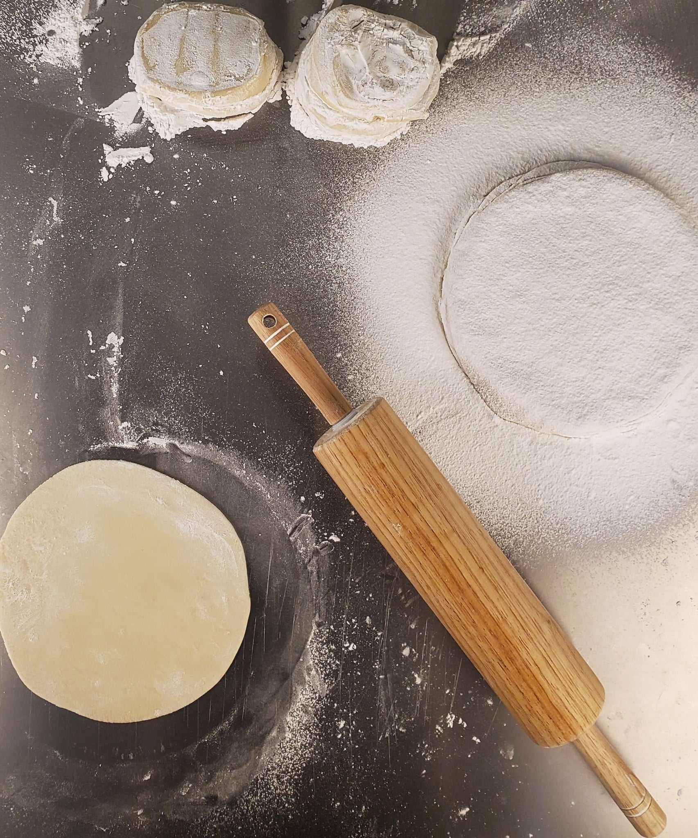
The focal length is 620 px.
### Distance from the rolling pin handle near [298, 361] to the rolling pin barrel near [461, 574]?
17.2 centimetres or so.

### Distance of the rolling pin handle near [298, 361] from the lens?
About 40.2 centimetres from the camera.

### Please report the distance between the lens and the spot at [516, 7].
About 43.5 centimetres from the camera.

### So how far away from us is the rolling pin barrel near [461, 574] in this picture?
I'd estimate 39.0 centimetres.

